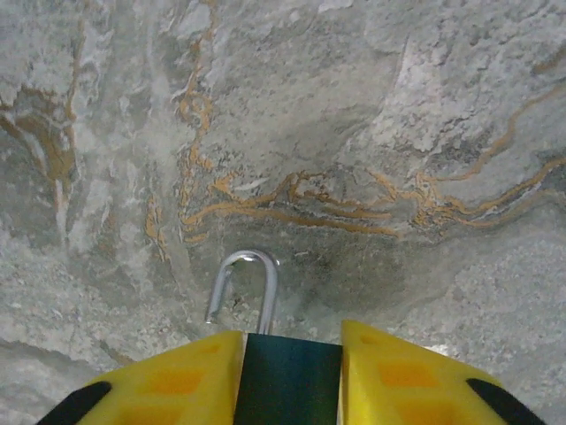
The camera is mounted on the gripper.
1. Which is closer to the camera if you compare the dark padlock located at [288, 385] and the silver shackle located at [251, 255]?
Going with the dark padlock.
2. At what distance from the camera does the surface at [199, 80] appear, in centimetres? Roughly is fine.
Depth: 10 cm.
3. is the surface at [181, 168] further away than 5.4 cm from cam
yes
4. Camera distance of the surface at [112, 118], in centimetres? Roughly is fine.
Its depth is about 11 cm.
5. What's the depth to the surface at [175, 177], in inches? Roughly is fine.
Maybe 4 in.
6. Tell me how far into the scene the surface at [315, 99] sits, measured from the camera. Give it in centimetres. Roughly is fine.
Looks like 10 cm.
